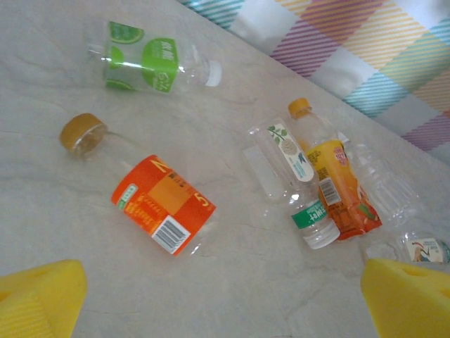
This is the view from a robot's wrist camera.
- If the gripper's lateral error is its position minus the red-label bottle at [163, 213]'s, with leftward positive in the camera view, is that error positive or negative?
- negative
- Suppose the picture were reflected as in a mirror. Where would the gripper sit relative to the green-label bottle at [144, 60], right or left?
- left
